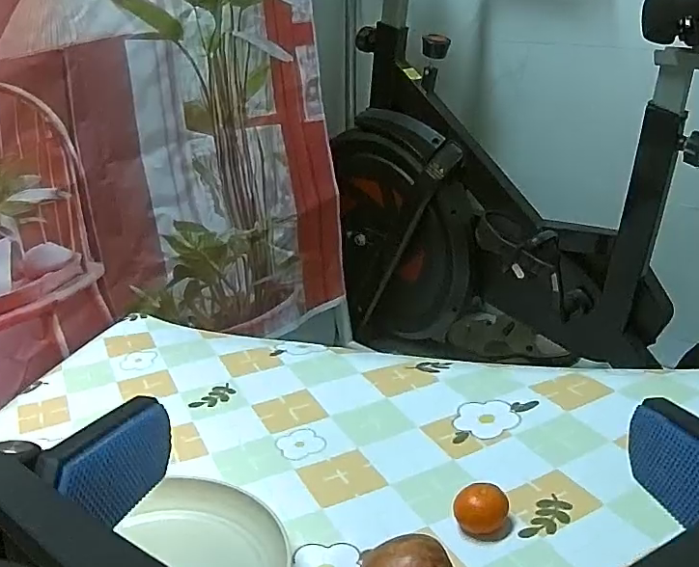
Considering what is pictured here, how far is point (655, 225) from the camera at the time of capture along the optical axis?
105.0 cm

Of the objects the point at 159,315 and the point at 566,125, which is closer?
the point at 159,315

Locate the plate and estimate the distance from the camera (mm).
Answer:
[203,531], 482 mm

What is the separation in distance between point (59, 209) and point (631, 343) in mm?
961

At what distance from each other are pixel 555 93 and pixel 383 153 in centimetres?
38.1

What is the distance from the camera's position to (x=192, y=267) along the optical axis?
4.068 feet

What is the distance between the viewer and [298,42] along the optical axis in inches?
49.80

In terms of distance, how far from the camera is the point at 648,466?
0.118 m

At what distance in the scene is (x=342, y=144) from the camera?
1.469m

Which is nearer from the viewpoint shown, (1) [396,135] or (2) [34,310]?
(2) [34,310]

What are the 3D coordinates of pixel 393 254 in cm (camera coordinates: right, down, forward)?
(8.9, -6.0, 146.8)

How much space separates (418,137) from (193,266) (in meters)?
0.479

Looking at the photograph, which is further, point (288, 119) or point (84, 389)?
point (288, 119)

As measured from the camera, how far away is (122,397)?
670 mm

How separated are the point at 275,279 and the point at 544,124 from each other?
642 mm

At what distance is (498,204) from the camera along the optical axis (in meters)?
1.257

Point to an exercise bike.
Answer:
(496, 208)

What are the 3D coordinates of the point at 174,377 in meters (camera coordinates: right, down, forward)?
(-0.175, 0.095, 0.702)

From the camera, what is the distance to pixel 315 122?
1.335 m

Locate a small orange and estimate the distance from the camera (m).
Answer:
(483, 507), 0.453 m
